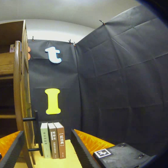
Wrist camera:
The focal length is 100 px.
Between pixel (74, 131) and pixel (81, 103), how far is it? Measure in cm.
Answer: 99.1 centimetres.
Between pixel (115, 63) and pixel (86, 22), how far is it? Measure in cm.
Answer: 180.2 centimetres.
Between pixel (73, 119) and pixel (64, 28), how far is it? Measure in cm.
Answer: 189.2 centimetres.
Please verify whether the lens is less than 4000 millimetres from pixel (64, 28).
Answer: Yes.
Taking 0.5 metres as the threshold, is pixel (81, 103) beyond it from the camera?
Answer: Yes.
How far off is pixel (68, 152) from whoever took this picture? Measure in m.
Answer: 0.524 metres.
